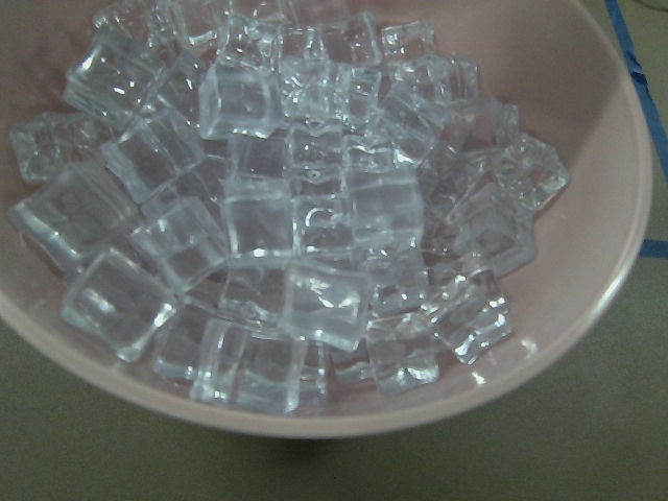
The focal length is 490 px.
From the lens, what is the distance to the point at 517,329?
14.7cm

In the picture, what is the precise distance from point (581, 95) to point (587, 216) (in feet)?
0.153

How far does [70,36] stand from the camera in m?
0.167

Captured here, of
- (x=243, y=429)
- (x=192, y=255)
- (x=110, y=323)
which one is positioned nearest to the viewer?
(x=243, y=429)

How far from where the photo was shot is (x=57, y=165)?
15.1 cm

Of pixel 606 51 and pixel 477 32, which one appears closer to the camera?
pixel 606 51

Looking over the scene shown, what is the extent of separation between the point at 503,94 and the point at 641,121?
2.25 inches

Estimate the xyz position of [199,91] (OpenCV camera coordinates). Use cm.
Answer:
(-5.0, -6.1, 18.2)

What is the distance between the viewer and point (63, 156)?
0.496ft

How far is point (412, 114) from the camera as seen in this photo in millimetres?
189

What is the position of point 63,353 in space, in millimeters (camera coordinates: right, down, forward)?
(-53, 20, 95)

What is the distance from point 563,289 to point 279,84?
12.2 centimetres

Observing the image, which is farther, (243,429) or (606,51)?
(606,51)

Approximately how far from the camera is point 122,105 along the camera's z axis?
0.167 metres

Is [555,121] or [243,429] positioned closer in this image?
[243,429]

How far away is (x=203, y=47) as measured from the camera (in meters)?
0.197

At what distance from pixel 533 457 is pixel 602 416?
0.038 m

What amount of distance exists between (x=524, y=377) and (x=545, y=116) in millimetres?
119

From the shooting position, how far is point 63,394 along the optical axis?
18.2 cm

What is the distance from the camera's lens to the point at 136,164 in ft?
0.530

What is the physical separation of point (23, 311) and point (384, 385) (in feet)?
0.313

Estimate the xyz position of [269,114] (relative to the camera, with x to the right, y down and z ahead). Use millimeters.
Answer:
(-24, -51, 178)

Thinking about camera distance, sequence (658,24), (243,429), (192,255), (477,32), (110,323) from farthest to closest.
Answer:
(658,24), (477,32), (192,255), (110,323), (243,429)
